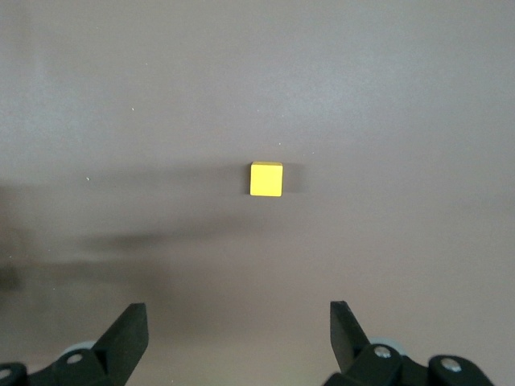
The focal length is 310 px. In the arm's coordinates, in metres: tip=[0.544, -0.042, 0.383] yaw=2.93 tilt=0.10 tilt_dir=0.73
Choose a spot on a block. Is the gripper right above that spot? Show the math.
Block: at (265, 173)
Where the gripper would land: (263, 189)
Error right in the picture ≈ 0.005 m
Error up in the picture ≈ 0.027 m
Picture right, in the arm's axes = (cos(yaw), sin(yaw)) = (cos(2.93), sin(2.93)) = (-0.978, 0.210)
Picture up, in the arm's axes = (-sin(yaw), cos(yaw)) = (-0.210, -0.978)
Move = error right * picture right + error up * picture up = 0.005 * (-0.978, 0.210) + 0.027 * (-0.210, -0.978) = (-0.011, -0.025) m
Goal = tip + move = (0.544, -0.042) + (-0.011, -0.025) = (0.533, -0.067) m
Distance to move = sqrt((-0.011)^2 + (-0.025)^2) = 0.027 m
Lined up (within 0.02 m)? 0.027 >= 0.02, so no
